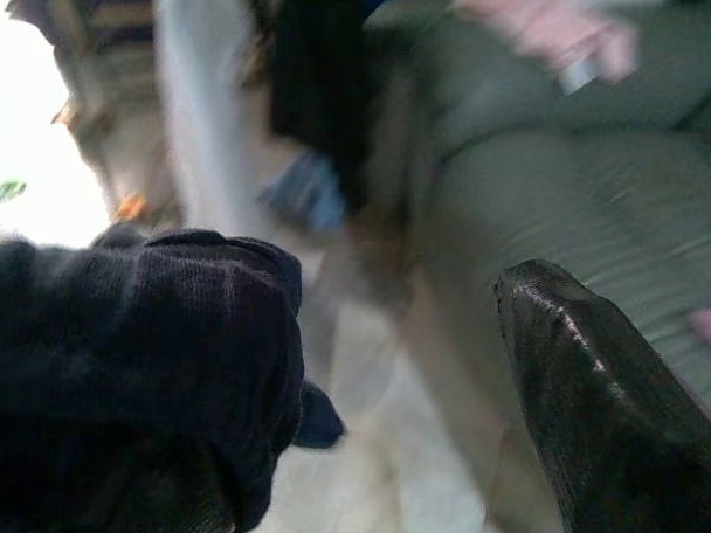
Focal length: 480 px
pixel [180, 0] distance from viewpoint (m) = 0.607
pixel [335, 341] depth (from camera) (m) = 1.000
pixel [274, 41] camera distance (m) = 0.734
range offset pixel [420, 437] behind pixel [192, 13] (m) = 0.228
